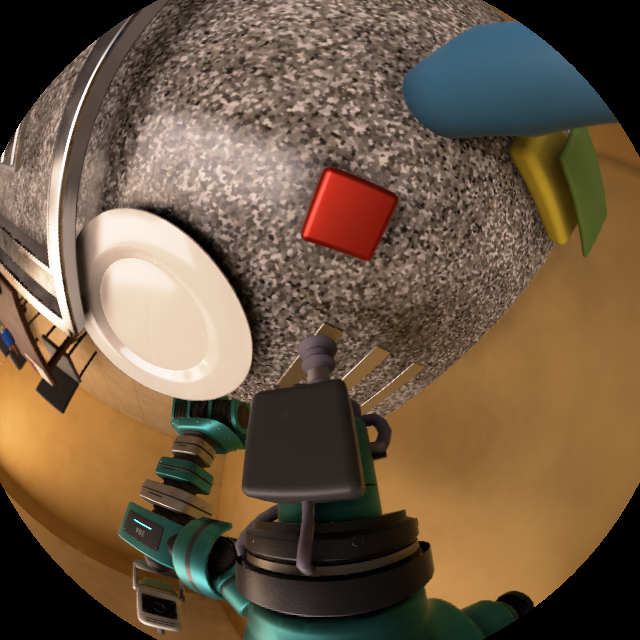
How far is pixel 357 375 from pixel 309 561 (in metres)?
0.17

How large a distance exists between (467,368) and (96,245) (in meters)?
0.74

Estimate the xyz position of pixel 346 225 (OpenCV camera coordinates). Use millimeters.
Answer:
(16, -56, 120)

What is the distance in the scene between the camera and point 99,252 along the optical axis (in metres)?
0.12

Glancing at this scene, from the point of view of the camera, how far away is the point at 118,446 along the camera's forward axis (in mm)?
1904

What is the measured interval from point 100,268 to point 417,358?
0.38 m

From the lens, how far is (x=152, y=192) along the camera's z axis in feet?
0.38

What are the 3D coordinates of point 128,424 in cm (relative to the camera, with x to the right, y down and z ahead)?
(-317.0, 173.0, 227.3)

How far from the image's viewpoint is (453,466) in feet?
1.26

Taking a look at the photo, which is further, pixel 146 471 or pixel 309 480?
pixel 146 471

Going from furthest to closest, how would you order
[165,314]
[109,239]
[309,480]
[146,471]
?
[146,471] → [165,314] → [109,239] → [309,480]

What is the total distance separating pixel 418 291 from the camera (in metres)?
0.19

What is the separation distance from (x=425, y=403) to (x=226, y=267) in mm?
633

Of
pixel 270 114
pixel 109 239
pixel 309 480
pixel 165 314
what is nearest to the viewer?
pixel 309 480

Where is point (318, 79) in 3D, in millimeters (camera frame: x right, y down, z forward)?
(-1, -164, 81)

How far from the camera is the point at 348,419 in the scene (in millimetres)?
53

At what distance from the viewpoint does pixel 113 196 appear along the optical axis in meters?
0.11

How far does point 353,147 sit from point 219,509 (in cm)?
400.1

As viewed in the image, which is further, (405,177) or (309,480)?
(405,177)

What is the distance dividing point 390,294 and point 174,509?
22.26 inches

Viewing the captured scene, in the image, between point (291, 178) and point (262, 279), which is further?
point (262, 279)

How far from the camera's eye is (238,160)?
0.12 metres

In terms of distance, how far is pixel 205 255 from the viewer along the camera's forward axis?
0.14 m
